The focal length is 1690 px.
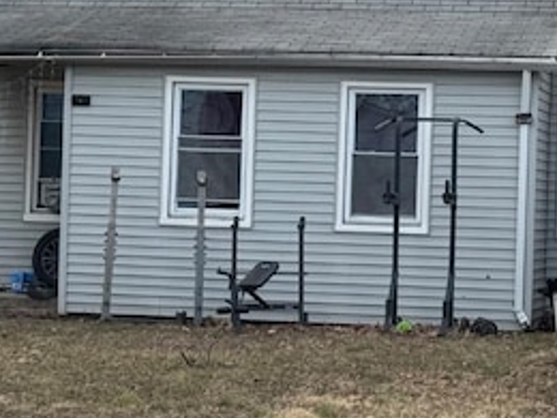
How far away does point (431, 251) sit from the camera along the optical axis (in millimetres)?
16007

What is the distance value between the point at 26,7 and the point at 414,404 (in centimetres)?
898

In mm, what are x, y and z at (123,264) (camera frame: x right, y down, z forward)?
(-1512, 541, 16546)

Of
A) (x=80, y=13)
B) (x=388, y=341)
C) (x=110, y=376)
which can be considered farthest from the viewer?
(x=80, y=13)

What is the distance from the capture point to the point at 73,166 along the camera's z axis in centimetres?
1655

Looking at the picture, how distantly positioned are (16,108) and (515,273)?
585 cm

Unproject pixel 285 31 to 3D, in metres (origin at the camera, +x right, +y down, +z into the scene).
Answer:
(0.07, -1.76, 16.68)

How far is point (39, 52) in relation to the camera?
16.3 m

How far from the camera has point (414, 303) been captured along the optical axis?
52.6 ft

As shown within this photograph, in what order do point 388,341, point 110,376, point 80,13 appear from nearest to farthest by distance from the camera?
point 110,376
point 388,341
point 80,13

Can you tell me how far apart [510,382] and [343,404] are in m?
1.40

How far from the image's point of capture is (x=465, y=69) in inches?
620

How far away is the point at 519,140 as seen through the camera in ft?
51.8

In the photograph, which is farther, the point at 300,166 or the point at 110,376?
the point at 300,166

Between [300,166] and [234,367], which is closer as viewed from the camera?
[234,367]

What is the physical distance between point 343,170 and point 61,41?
3031 mm

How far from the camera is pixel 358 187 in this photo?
16.3 metres

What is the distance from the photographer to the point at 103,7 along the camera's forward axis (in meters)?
18.4

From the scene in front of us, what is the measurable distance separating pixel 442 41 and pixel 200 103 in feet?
8.00

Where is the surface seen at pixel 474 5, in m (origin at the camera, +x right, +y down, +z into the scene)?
(2.07, -2.15, 17.76)

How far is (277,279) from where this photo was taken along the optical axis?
16.3 metres

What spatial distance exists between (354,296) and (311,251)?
23.3 inches
